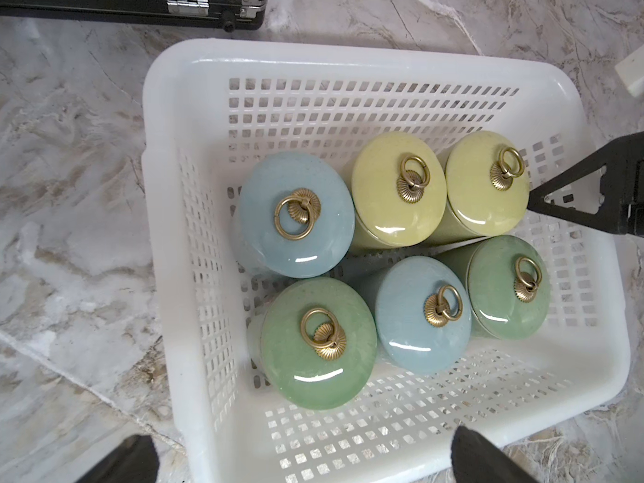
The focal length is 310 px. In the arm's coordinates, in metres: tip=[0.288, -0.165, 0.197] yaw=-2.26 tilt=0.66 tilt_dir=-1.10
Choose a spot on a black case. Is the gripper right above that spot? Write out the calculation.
Black case: at (228, 7)
Where the gripper would land: (243, 362)
Offset right in the image ≈ -0.023 m
Offset up in the image ≈ 0.281 m
Image right, in the arm's axes = (cos(yaw), sin(yaw)) = (cos(-2.26), sin(-2.26)) = (-0.636, -0.772)
Image up, in the arm's axes = (-sin(yaw), cos(yaw)) = (0.772, -0.636)
Move = offset right × image right + offset up × image up = -0.023 × (-0.636, -0.772) + 0.281 × (0.772, -0.636) = (0.232, -0.161) m
New position = tip + move = (0.288, -0.165) + (0.232, -0.161) = (0.520, -0.326) m
Length of the move = √(0.232² + (-0.161)²) = 0.282 m
Lined up (within 0.02 m)? 0.282 ≥ 0.02, so no
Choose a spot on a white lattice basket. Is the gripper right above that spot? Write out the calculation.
White lattice basket: at (240, 101)
Where the gripper would land: (243, 362)
Offset right in the image ≈ -0.015 m
Offset up in the image ≈ 0.171 m
Image right, in the arm's axes = (cos(yaw), sin(yaw)) = (cos(-2.26), sin(-2.26)) = (-0.636, -0.772)
Image up, in the arm's axes = (-sin(yaw), cos(yaw)) = (0.772, -0.636)
Move = offset right × image right + offset up × image up = -0.015 × (-0.636, -0.772) + 0.171 × (0.772, -0.636) = (0.142, -0.097) m
New position = tip + move = (0.288, -0.165) + (0.142, -0.097) = (0.430, -0.262) m
Length of the move = √(0.142² + (-0.097)²) = 0.172 m
Lined up (within 0.02 m)? 0.172 ≥ 0.02, so no
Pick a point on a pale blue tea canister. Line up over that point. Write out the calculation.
Pale blue tea canister: at (292, 226)
Where the gripper would land: (243, 362)
Offset right in the image ≈ 0.016 m
Offset up in the image ≈ 0.087 m
Image right, in the arm's axes = (cos(yaw), sin(yaw)) = (cos(-2.26), sin(-2.26)) = (-0.636, -0.772)
Image up, in the arm's axes = (-sin(yaw), cos(yaw)) = (0.772, -0.636)
Move = offset right × image right + offset up × image up = 0.016 × (-0.636, -0.772) + 0.087 × (0.772, -0.636) = (0.057, -0.068) m
New position = tip + move = (0.288, -0.165) + (0.057, -0.068) = (0.345, -0.233) m
Length of the move = √(0.057² + (-0.068)²) = 0.089 m
Lined up already (within 0.02 m)? 0.089 ≥ 0.02, so no
